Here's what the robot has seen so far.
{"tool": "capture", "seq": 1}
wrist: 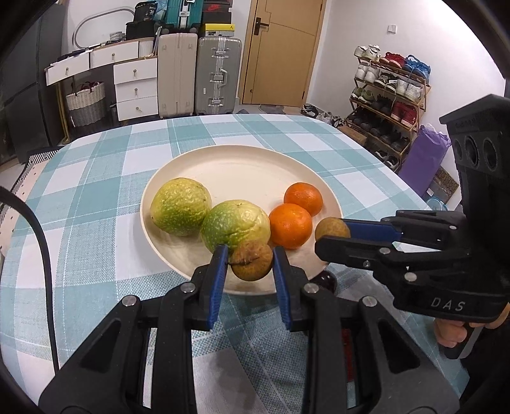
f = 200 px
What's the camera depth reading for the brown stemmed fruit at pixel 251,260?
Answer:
approx. 0.12 m
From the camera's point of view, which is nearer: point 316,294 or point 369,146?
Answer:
point 316,294
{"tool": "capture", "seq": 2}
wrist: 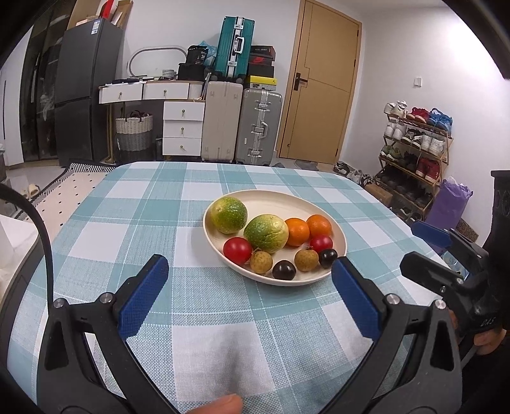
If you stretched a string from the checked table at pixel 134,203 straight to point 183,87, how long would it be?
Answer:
approx. 1.81 m
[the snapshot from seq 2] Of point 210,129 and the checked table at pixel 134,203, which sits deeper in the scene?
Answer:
point 210,129
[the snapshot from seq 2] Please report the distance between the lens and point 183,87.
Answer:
approx. 1.66 m
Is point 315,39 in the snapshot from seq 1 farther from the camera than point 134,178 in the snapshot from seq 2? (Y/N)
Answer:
Y
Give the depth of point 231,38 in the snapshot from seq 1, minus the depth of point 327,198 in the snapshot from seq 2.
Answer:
0.99 m
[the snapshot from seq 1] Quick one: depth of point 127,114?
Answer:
approx. 1.55 m
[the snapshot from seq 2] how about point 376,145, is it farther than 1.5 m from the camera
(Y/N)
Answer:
Y
